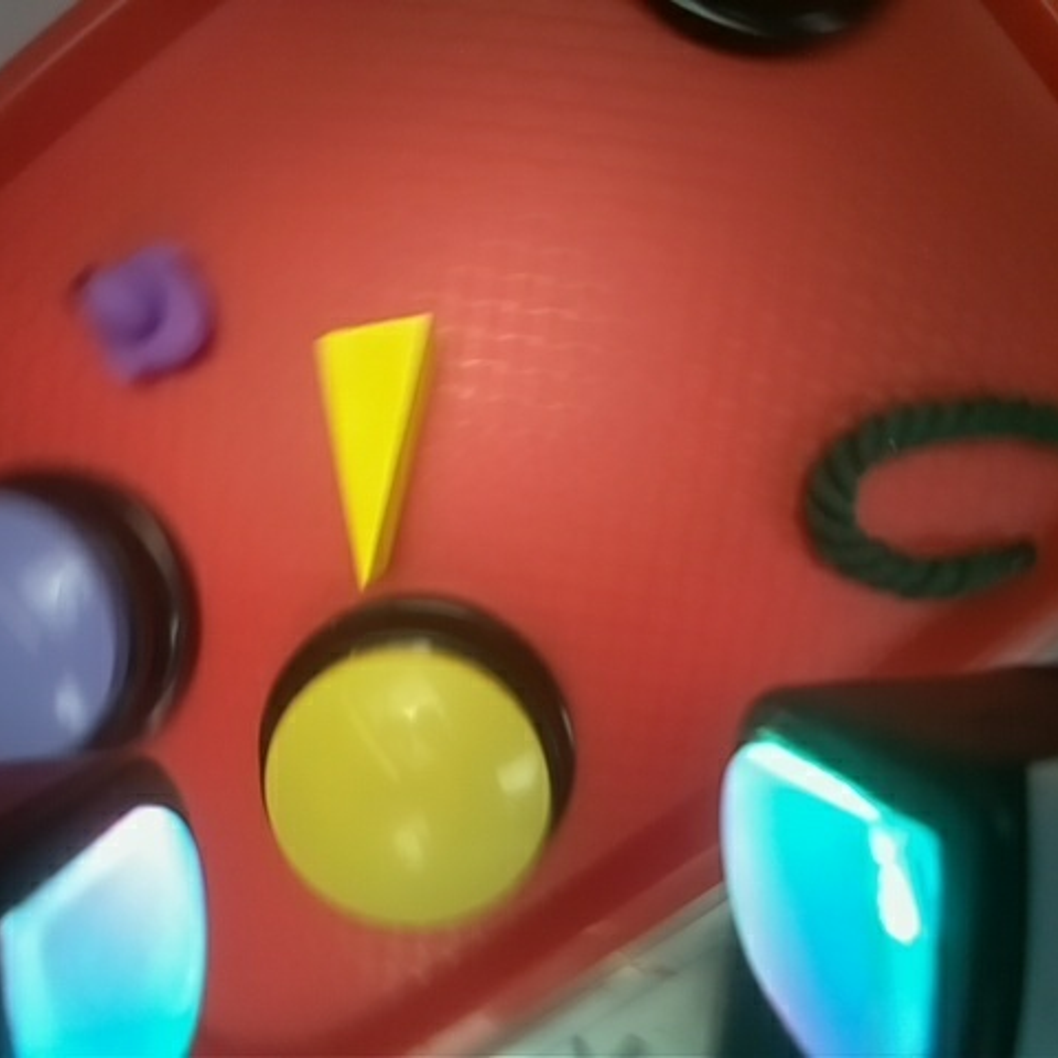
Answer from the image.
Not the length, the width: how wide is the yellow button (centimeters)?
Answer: 7.1 cm
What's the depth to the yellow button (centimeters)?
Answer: 17.8 cm
